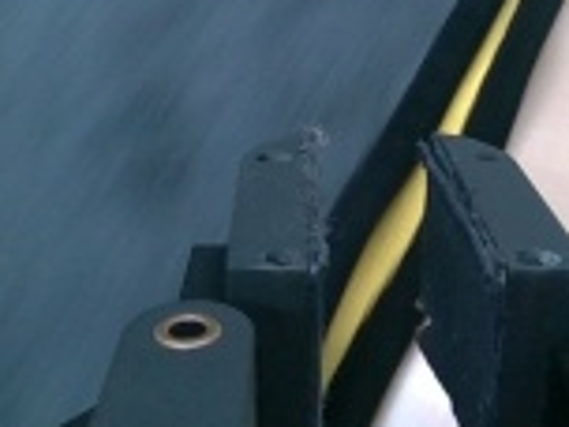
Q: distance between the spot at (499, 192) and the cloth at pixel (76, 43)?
around 15.5 cm
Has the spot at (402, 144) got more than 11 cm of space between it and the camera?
yes
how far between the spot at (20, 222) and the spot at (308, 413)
around 12.4 cm
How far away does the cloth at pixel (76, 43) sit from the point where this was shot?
around 21.4 cm
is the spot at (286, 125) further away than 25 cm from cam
no
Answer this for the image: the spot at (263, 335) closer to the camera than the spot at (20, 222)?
yes
